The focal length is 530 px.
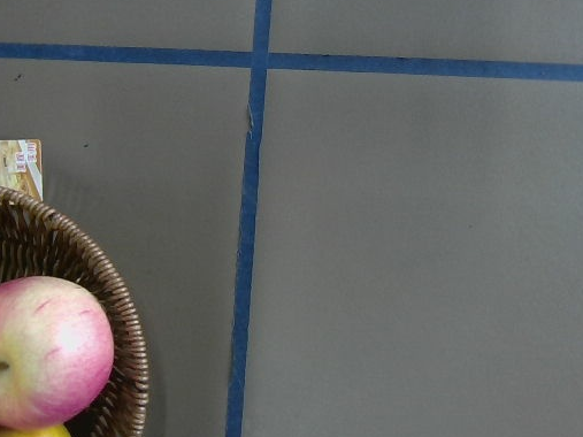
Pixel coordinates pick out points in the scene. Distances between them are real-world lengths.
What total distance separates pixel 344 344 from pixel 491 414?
9.9 cm

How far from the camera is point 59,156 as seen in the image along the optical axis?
34.2cm

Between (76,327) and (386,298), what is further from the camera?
(386,298)

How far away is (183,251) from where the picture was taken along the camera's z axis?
1.114 ft

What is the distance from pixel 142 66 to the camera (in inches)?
13.32

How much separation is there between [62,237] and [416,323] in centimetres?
22.0

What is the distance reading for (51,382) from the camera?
0.258 m

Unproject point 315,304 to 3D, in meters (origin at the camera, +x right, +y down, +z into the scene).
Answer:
(0.015, 0.054, 0.337)

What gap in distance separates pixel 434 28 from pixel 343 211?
125 mm

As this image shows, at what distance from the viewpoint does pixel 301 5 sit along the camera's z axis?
1.092 feet

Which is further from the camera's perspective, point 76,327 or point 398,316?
point 398,316

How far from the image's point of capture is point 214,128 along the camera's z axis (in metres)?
0.337

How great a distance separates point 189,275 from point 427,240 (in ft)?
0.496

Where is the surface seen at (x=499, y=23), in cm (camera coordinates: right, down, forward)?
(12.6, -11.9, 32.8)

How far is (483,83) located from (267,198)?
5.90 inches

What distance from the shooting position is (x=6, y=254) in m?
0.336

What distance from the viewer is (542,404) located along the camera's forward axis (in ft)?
1.092

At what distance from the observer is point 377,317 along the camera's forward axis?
1.101 feet

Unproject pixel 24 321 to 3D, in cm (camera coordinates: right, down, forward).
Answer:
(-13.2, 5.1, 25.8)

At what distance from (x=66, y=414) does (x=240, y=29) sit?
0.246 metres
